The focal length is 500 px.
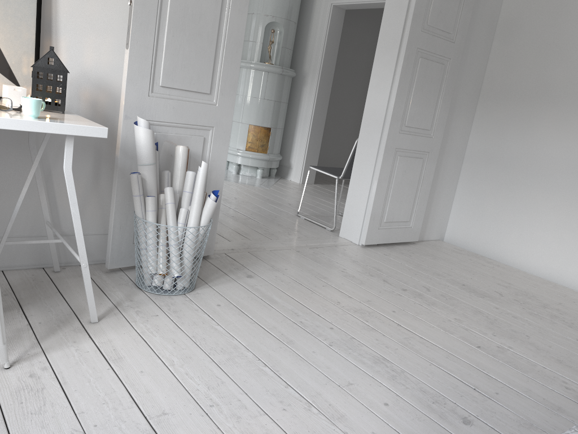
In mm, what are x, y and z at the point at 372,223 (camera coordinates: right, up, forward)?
(632, -62, 3777)

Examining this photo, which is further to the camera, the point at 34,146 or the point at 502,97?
the point at 502,97

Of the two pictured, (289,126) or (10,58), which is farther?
(289,126)

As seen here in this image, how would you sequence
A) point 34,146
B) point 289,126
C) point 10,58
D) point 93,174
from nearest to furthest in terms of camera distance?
point 10,58 < point 34,146 < point 93,174 < point 289,126

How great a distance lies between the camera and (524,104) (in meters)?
3.98

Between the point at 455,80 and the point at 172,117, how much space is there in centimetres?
241

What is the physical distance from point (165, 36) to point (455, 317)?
2068mm

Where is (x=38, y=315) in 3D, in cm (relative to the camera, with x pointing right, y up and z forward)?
(-99, -39, 197)

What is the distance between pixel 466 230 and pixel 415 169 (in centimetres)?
89

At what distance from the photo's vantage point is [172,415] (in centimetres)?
152

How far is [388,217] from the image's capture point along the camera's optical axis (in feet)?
12.7

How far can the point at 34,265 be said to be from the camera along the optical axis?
2409 mm

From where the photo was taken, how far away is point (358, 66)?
7436 millimetres

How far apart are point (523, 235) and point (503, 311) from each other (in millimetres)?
1285

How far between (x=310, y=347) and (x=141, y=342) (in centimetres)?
68

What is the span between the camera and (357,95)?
7582 millimetres

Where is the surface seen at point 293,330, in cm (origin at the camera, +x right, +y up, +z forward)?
(2, -51, 223)

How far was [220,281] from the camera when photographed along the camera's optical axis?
2.65 m

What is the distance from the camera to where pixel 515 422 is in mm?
1804

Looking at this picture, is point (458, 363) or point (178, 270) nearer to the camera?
point (458, 363)

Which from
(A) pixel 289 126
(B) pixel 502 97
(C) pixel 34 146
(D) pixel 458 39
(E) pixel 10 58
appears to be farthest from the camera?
(A) pixel 289 126

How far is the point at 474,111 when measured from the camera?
430cm

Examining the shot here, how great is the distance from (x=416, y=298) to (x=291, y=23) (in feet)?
13.3
